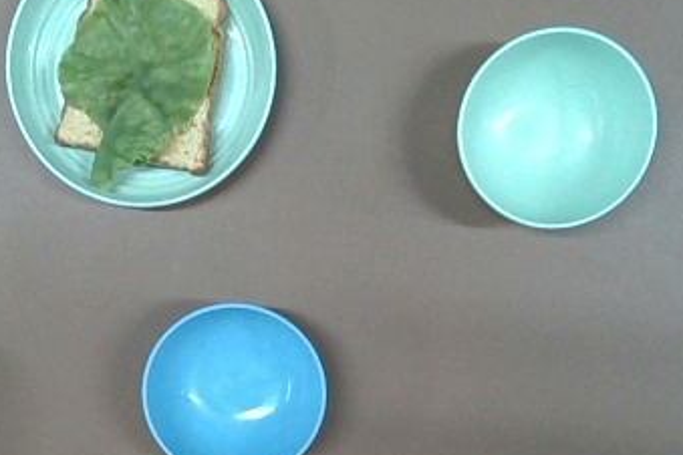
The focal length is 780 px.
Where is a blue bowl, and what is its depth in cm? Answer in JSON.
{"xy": [234, 379], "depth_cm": 61.7}
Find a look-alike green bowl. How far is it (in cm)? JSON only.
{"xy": [557, 123], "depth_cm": 57.0}
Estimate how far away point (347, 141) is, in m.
0.592
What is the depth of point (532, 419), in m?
0.615
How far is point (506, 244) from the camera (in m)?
0.597
